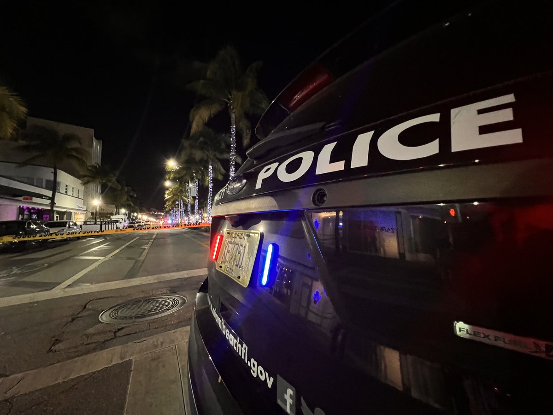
**how far past pixel (368, 223) is the white license plate located at (238, 254), depth-wise
Measure in centimetres. No need to be exact.**
Around 23 centimetres

**I need the depth offset of the manhole cover located at (142, 309) relative to the police lettering located at (399, 151), please. Measure in centimetres. No need to be exact.**
Around 125 centimetres

**From the camera, how far is pixel (353, 337) in centimetres? No need to be exact.**
Around 66 centimetres

**Next, the distance between the white license plate located at (238, 254) and the police lettering located at (399, 151). Measure in centimetres. No need to be exact.**
Around 56 centimetres

**the depth at pixel (465, 209) in centimetres? No need to be exact.**
Around 60 centimetres

**If I'm looking through this camera, how far away is pixel (517, 233) in centimetres? No need to be exact.**
Around 58 centimetres

**Work out how far the manhole cover located at (142, 309) is from pixel (465, 209). Measure in centimetres. No need to be exact.**
Around 197 centimetres

